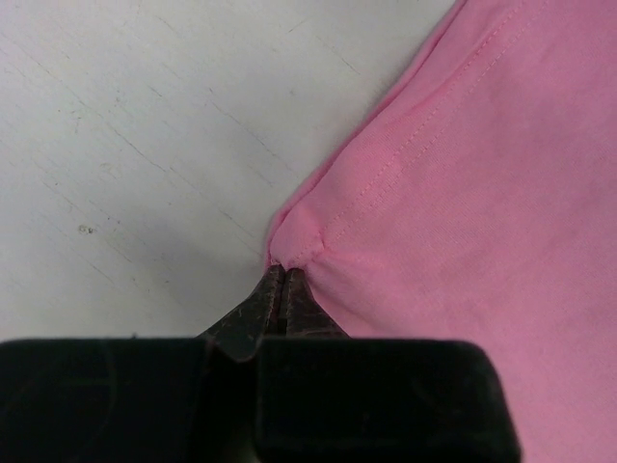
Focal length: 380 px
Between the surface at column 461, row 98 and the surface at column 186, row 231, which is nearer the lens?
The surface at column 461, row 98

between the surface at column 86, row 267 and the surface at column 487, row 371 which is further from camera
The surface at column 86, row 267

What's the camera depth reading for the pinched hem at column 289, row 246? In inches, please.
~6.0 in

